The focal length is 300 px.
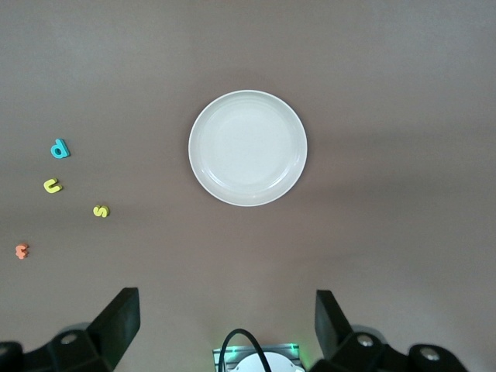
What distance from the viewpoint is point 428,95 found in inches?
19.57

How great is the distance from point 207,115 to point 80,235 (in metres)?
0.343

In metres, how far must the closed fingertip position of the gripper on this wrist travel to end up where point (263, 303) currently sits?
0.512

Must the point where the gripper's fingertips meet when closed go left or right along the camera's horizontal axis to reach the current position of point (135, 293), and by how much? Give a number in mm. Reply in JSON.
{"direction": "left", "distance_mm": 45}

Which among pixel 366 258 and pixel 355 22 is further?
pixel 366 258

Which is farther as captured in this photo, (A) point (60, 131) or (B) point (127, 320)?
(A) point (60, 131)

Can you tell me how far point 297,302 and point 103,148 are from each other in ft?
1.609

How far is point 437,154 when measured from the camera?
532mm

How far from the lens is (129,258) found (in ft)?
1.950

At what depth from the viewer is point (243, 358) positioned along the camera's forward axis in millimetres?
689

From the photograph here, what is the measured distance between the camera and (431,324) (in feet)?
2.185

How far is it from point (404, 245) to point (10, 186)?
0.755 metres

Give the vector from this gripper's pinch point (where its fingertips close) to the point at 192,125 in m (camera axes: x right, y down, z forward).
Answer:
(-0.087, -0.165, 0.345)

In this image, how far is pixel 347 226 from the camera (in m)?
0.577

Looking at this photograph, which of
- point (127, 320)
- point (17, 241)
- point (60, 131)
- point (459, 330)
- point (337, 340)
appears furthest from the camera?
point (459, 330)

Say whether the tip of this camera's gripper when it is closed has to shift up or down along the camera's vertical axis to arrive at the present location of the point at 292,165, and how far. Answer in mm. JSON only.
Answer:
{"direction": "up", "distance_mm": 98}

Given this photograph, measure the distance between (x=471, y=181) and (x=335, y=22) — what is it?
15.01 inches

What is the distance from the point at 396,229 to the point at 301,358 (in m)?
0.376

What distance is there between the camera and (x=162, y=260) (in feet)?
1.960

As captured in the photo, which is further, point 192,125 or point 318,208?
point 318,208

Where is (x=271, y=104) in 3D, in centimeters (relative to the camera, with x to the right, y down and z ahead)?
(3.5, -13.4, 48.5)

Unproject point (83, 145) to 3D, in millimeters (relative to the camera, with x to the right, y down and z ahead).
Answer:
(-288, -71, 516)

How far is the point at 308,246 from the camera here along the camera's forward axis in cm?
59.2

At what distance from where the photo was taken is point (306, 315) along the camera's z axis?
0.650 meters

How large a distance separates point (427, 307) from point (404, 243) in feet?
0.593

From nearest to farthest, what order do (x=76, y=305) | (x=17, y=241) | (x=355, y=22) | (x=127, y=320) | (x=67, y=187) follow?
1. (x=127, y=320)
2. (x=355, y=22)
3. (x=67, y=187)
4. (x=17, y=241)
5. (x=76, y=305)

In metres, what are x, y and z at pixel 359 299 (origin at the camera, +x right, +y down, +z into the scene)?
(0.234, 0.240, 0.638)
